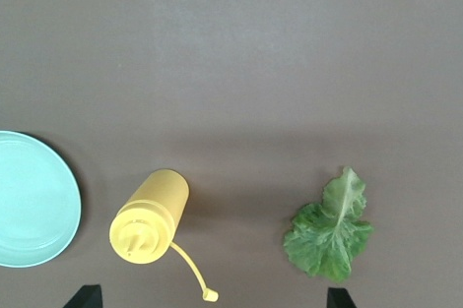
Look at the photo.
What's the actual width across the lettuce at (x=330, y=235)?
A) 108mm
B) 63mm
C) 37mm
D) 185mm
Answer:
A)
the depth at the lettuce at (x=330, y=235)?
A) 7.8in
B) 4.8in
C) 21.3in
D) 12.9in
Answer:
C)
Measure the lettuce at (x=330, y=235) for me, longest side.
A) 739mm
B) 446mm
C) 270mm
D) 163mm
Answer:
D)
